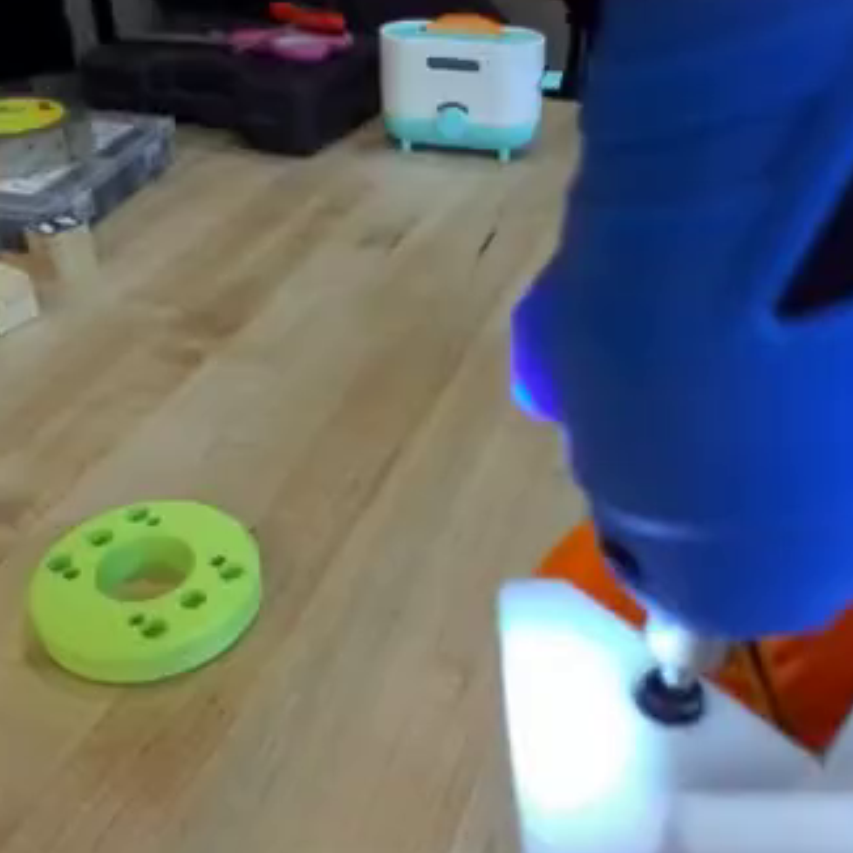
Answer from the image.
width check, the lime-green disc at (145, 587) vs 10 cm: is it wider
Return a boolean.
False
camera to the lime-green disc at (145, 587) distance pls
392 mm
